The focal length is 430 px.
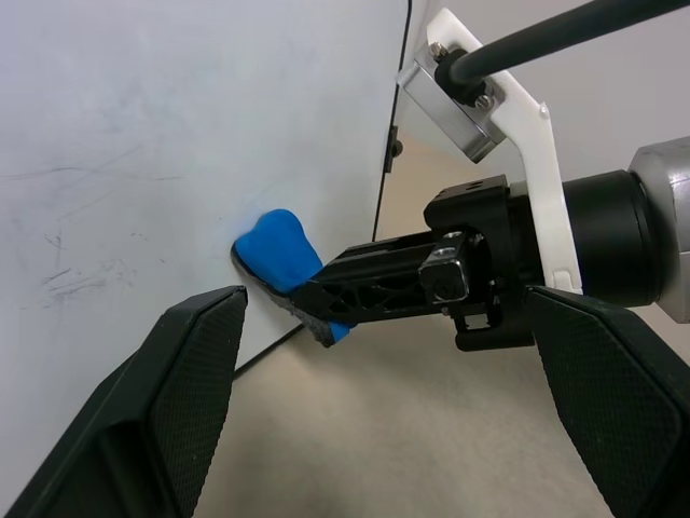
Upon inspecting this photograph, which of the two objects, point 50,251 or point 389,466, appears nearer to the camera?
point 50,251

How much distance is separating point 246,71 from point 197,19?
0.090ft

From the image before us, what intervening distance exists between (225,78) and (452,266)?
10.3 cm

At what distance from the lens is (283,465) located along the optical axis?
7.59 inches

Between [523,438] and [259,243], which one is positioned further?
[523,438]

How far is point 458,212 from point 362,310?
56 millimetres

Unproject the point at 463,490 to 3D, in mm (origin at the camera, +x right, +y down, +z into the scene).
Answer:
(57, 111, 204)

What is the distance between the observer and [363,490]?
0.631ft

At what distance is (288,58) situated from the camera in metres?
0.176

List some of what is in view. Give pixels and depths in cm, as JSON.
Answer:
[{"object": "eraser", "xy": [280, 249], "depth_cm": 18.8}]

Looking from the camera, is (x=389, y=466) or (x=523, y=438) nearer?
(x=389, y=466)

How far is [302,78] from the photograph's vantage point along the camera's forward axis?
18.8 cm

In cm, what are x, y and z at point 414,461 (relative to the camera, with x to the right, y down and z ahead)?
(3.5, 10.1, 21.2)

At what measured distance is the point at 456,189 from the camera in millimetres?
157

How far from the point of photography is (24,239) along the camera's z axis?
110mm

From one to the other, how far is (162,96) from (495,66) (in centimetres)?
9.9

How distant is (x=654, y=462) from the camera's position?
6.2cm

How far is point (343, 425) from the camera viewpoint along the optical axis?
21.9 centimetres
